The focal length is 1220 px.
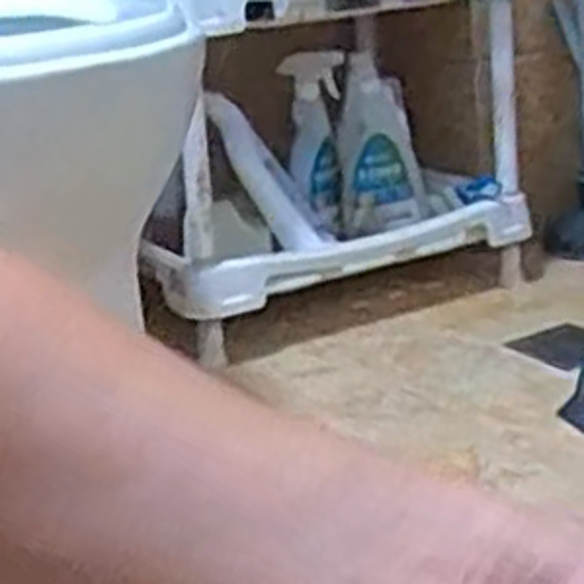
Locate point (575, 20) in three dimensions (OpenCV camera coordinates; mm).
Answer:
(355, -340, 1504)

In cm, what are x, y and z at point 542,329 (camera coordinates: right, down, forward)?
(27.4, 3.9, 136.2)

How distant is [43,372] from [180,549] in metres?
0.07

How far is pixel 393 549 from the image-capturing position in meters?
0.36

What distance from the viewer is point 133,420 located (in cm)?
36.9

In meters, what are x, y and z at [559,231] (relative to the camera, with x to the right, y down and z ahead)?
(0.355, -0.082, 1.626)

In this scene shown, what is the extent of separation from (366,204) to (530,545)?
1.13 meters

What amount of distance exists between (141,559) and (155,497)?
0.02 metres

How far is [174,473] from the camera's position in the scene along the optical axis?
1.201ft

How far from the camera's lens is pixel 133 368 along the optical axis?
382 millimetres

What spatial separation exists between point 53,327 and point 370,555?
11.6cm

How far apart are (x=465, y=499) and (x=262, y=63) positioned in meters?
1.12

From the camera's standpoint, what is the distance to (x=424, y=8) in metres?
1.40

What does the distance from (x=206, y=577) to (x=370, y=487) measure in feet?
0.18

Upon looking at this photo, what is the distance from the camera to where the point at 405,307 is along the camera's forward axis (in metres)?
1.43

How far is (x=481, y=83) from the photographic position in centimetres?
148.8

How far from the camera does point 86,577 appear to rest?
0.37 metres

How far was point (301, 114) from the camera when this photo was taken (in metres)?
1.47
